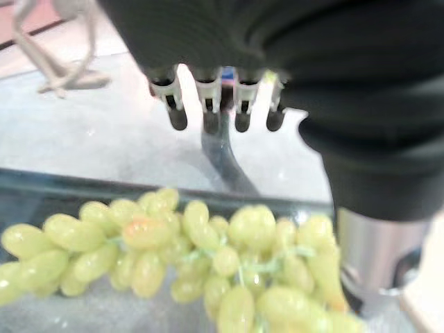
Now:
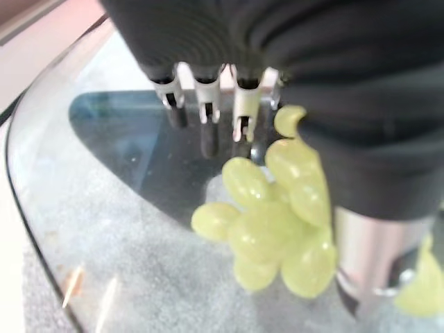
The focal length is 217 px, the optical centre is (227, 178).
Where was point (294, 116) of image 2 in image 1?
[122, 212]
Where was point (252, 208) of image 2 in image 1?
[73, 282]
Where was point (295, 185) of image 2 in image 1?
[100, 266]
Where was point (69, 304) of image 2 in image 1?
out of view
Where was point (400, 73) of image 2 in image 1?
on the gripper
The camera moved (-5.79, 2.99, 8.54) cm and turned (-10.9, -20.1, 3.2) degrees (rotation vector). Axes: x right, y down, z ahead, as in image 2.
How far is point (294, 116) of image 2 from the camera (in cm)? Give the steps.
In image 1: (122, 212)
Lens distortion: small
Without the rotation = (122, 212) rotated by (10.9, 20.1, -3.2) degrees = (207, 172)
Parallax in x = 207 - 294 = -87 px
Pixels from centre = 207 - 227 = -20 px
Depth = (focal length · move right - pixels from centre · move ahead) / parallax = (217 · (-5.79) - (-20) · 8.54) / (-87) = (-1256.43 - (-170.8)) / (-87) = -1085.63 / (-87) = 12.5 cm
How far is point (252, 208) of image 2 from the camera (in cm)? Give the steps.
In image 1: (73, 282)
Lens distortion: small
Without the rotation = (73, 282) rotated by (10.9, 20.1, -3.2) degrees = (177, 228)
Parallax in x = 177 - 252 = -75 px
Pixels from centre = 177 - 227 = -50 px
Depth = (focal length · move right - pixels from centre · move ahead) / parallax = (217 · (-5.79) - (-50) · 8.54) / (-75) = (-1256.43 - (-427)) / (-75) = -829.43 / (-75) = 11.1 cm
